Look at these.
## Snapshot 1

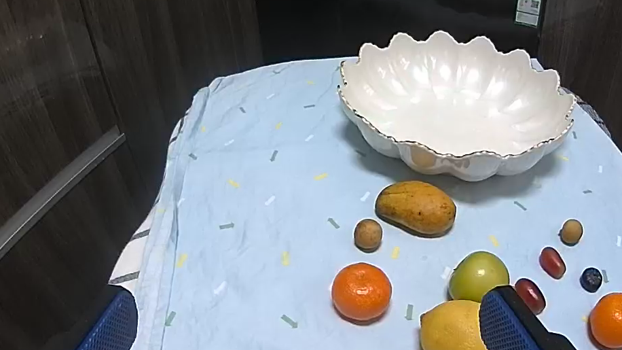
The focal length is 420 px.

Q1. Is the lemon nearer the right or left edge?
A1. Right

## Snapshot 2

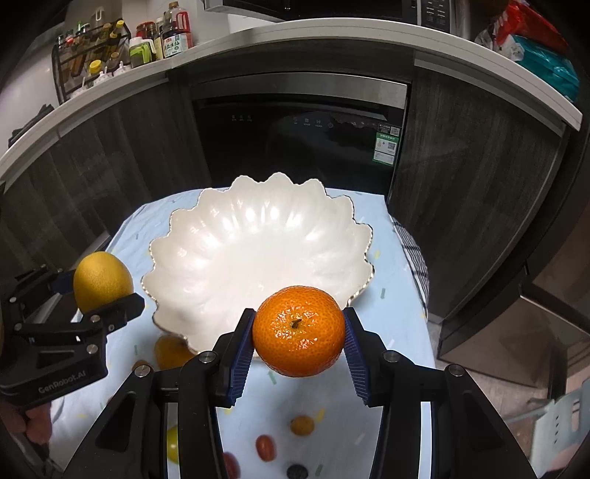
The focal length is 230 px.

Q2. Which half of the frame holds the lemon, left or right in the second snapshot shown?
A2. Left

